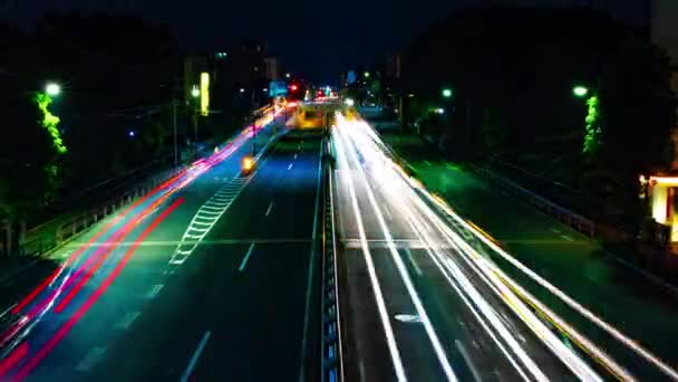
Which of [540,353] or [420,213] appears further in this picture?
[420,213]

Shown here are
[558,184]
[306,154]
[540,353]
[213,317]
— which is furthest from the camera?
[306,154]

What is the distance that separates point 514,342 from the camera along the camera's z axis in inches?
664

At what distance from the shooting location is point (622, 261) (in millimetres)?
26531

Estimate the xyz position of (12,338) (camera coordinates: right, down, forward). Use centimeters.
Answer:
(-738, 334, 1814)

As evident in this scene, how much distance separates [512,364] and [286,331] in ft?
18.2

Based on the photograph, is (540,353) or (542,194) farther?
(542,194)

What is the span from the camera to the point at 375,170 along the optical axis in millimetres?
62531

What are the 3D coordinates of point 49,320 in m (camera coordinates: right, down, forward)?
(-7.16, 3.19, 19.83)

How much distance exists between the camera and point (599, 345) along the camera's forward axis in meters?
16.8

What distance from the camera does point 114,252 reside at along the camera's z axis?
29.1m

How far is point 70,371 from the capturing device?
1558 centimetres

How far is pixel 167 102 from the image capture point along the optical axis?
7006 cm

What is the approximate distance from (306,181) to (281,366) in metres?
38.2

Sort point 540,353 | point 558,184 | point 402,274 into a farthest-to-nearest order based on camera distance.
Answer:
point 558,184 → point 402,274 → point 540,353

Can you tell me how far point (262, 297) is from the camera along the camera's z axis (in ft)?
72.2

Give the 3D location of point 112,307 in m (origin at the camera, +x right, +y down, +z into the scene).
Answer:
(-5.95, 3.05, 21.00)

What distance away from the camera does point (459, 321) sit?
1900cm

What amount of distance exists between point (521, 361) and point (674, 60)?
1973 centimetres

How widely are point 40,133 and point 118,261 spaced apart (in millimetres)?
5205

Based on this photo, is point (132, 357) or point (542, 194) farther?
point (542, 194)

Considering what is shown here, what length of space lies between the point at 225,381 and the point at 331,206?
25.0m

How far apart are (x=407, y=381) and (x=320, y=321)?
5055 millimetres
